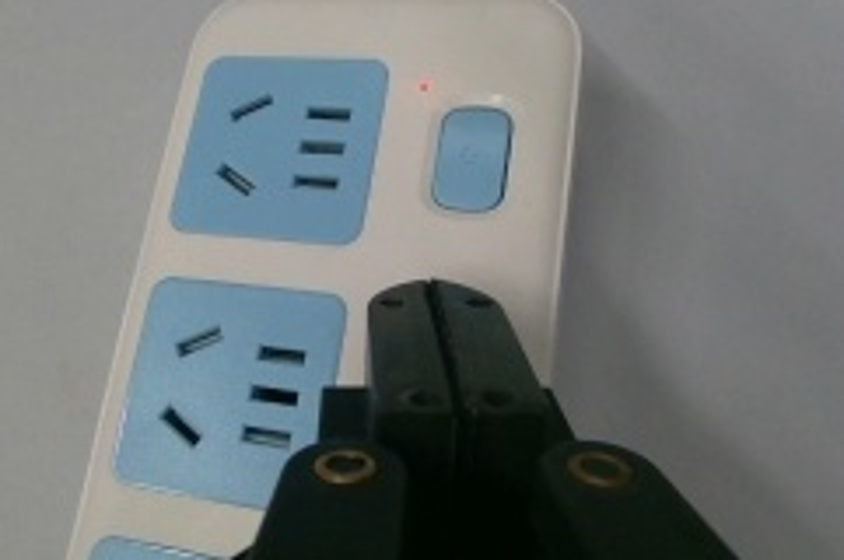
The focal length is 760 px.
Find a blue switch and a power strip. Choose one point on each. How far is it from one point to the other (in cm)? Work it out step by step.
Blue switch: at (471, 166), depth ≈ 12.1 cm
Power strip: at (369, 169), depth ≈ 12.5 cm
Difference in the image plane ≈ 1.6 cm
Depth difference = 12.5 - 12.1 = 0.4 cm
Straight-line distance = sqrt(difference in the image plane^2 + depth difference^2) = sqrt(1.6^2 + 0.4^2) = 1.6 cm
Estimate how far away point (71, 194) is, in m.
0.174
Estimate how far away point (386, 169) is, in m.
0.124
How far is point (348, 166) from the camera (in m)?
0.126
